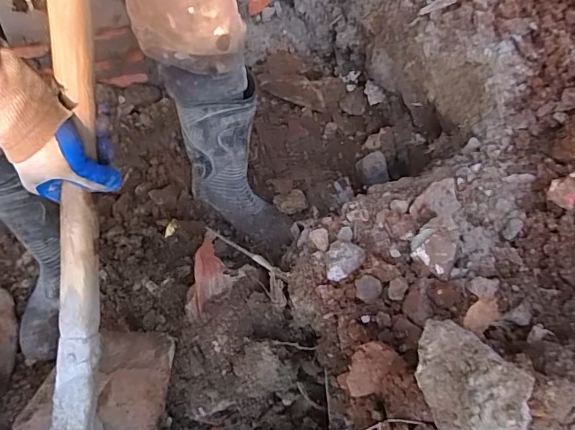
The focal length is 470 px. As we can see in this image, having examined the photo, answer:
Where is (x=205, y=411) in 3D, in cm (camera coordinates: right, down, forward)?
(-12.1, 29.2, 68.0)

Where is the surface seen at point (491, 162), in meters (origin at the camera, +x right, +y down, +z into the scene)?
(0.334, -0.085, 0.770)

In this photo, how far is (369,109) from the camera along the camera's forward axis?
119.4 centimetres

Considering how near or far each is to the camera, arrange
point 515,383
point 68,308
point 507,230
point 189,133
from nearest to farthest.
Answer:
point 515,383, point 68,308, point 507,230, point 189,133

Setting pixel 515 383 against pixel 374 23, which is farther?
pixel 374 23

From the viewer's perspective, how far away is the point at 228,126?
792 mm

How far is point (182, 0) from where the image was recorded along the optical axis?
22.31 inches

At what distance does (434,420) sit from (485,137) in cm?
55.3

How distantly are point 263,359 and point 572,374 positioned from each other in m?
0.370

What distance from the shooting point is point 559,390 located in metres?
0.387

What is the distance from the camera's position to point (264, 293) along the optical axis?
0.723 metres

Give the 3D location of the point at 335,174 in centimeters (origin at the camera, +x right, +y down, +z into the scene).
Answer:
(10.9, -8.8, 105.6)

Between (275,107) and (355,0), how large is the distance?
0.315m

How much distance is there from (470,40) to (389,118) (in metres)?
0.258

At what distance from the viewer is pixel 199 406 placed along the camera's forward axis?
68.2cm

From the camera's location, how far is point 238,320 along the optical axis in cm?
70.4

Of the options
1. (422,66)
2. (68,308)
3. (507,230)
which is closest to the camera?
(68,308)

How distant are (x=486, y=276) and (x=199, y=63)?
488 millimetres

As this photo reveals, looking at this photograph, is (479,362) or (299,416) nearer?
(479,362)

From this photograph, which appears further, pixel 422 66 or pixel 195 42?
pixel 422 66

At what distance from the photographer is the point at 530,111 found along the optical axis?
2.634 feet

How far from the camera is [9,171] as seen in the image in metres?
0.663

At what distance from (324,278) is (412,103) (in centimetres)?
55.0
